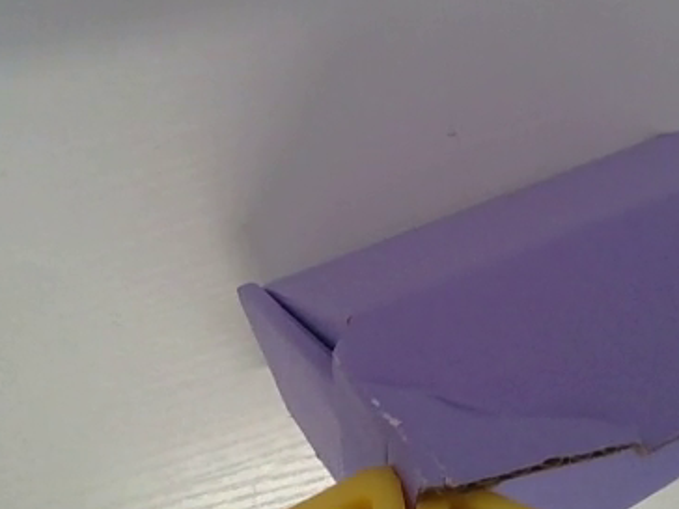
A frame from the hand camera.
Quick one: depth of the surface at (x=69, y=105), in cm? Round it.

About 21 cm

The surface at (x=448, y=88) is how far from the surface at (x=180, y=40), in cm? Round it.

About 8 cm

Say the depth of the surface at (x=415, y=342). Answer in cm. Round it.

About 11 cm

